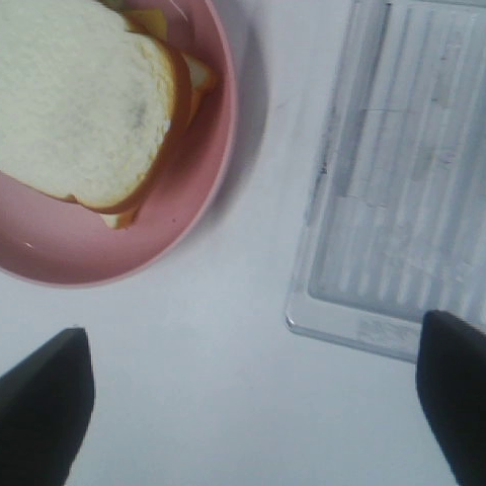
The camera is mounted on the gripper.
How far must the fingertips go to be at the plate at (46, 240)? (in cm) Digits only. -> 24
